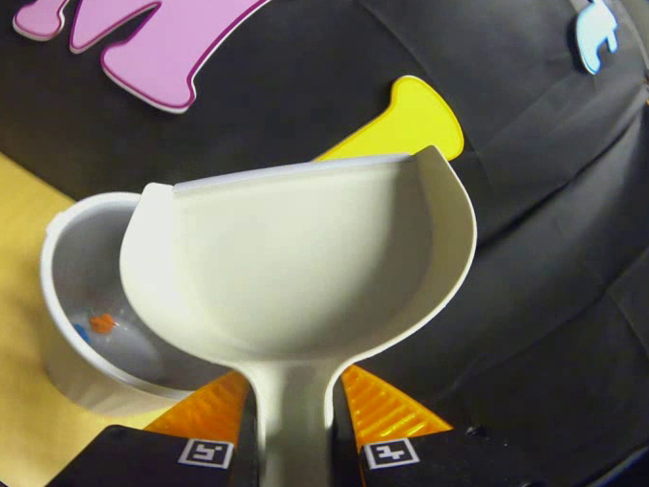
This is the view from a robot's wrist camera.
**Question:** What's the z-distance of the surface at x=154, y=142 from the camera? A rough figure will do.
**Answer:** 13 inches

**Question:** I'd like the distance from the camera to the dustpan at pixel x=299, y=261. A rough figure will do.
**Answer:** 7 inches

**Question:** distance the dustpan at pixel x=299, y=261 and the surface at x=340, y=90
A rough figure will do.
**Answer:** 10 inches

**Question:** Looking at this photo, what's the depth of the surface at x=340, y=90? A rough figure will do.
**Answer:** 13 inches

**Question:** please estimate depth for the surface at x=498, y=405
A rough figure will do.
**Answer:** 20 inches

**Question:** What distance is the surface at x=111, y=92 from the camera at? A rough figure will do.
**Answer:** 10 inches

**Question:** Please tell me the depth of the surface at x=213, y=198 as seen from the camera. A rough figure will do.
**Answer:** 7 inches

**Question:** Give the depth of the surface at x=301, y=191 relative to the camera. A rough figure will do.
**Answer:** 7 inches

